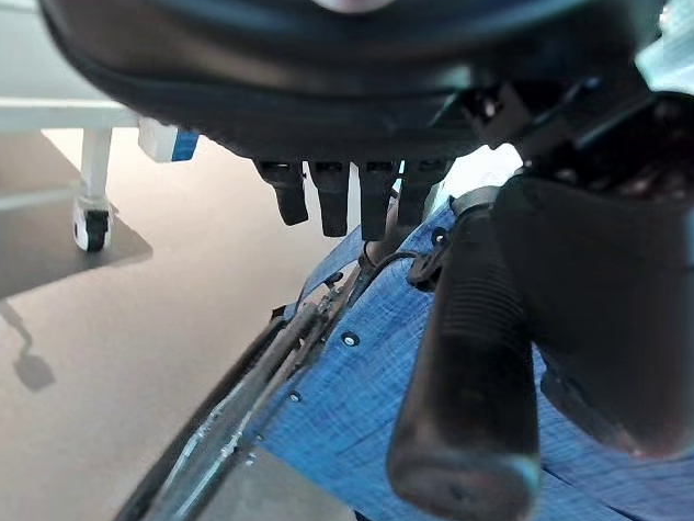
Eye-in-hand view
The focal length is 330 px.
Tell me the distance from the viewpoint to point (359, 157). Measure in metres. around 0.075 m
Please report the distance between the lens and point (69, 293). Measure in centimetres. around 46.3 cm
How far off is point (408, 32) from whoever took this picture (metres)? around 0.043 m
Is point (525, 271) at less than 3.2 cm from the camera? nope
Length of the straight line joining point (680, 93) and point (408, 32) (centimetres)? around 3.4 cm
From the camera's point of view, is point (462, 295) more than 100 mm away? nope
